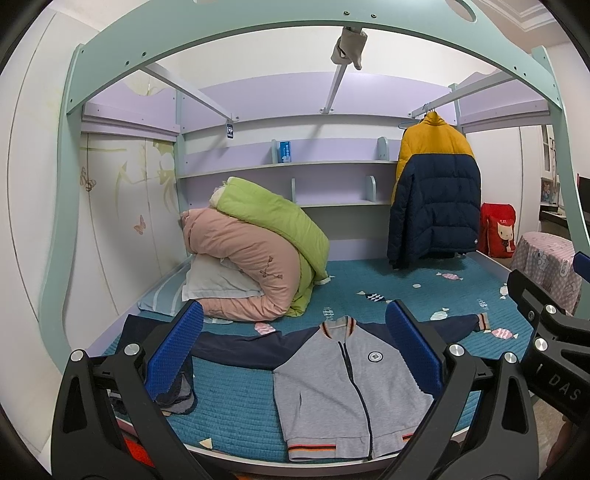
Comparing the point at (471, 226) and the point at (110, 310), the smaller distance from the camera belongs to the point at (110, 310).
Along the camera's viewing axis, the point at (360, 321) is 33.7 inches out.
Measured from the camera, the point at (440, 77) is 39.3 inches away.
The real-world distance between the point at (264, 73) and the point at (360, 321) is approximately 55.8 inches.
The depth of the point at (441, 246) is 41.4 inches.
A string stretched from the point at (440, 77) to the point at (471, 226) would measure 40.1 inches.
